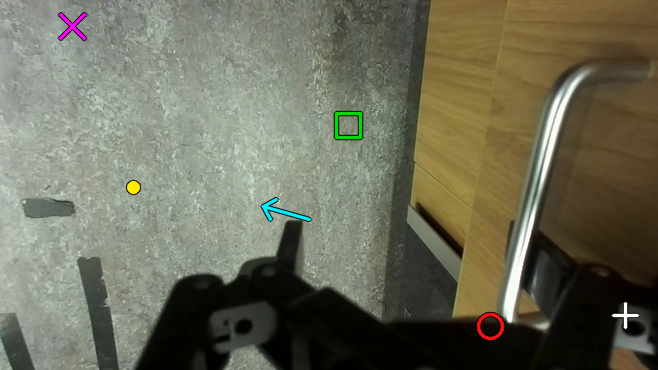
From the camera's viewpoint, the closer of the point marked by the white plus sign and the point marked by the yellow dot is the point marked by the white plus sign.
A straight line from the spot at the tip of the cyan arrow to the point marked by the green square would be 289 mm long.
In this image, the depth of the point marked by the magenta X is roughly 715 mm.
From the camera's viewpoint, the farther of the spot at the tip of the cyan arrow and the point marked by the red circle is the spot at the tip of the cyan arrow.
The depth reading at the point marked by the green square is 901 mm.
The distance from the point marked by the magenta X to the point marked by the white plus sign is 901 mm.
